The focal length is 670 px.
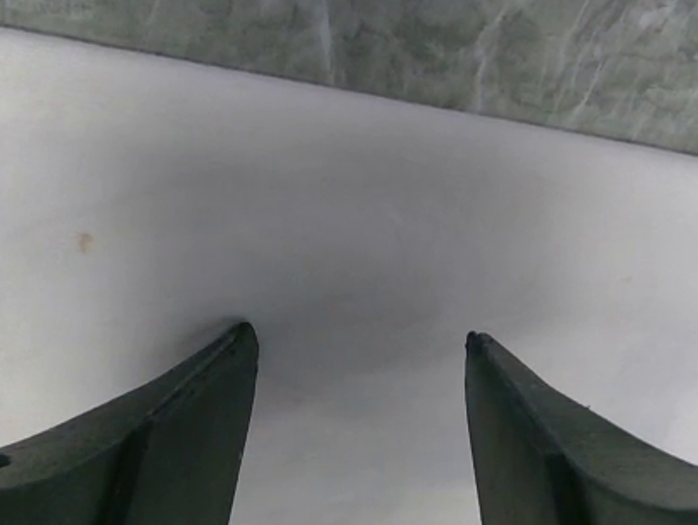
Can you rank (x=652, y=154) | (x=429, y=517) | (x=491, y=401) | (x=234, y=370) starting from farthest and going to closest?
1. (x=429, y=517)
2. (x=652, y=154)
3. (x=234, y=370)
4. (x=491, y=401)

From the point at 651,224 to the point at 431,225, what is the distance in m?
0.06

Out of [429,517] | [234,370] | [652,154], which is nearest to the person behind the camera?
[234,370]

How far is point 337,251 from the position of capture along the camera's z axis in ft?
0.49

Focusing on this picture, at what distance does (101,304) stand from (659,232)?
13.6 cm

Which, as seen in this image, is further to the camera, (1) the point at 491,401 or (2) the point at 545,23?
(2) the point at 545,23

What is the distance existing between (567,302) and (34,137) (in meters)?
0.13

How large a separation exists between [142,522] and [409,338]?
0.292 feet

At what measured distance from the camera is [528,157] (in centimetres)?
15.2

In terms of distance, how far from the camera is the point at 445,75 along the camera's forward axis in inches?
5.54

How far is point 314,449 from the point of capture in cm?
17.2

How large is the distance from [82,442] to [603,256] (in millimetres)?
131

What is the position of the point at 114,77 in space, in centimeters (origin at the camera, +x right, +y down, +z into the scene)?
(-4.4, -3.5, 12.7)

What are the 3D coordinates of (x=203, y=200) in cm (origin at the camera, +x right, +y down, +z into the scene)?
(-3.0, -1.3, 14.0)

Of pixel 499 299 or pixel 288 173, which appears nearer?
pixel 288 173

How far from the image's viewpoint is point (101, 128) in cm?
13.0

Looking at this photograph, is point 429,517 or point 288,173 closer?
point 288,173

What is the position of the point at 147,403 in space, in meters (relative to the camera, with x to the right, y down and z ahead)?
(-0.030, 0.021, 0.101)

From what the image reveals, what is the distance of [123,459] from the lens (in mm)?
82

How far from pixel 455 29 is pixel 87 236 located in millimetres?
86

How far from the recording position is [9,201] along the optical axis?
13.2 centimetres

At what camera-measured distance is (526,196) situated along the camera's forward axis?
0.512 ft

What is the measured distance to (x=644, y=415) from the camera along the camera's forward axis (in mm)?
194
